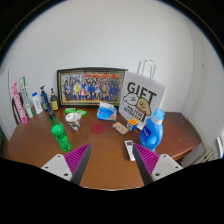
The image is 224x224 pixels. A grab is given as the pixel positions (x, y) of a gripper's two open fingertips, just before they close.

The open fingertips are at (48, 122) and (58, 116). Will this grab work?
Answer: Yes

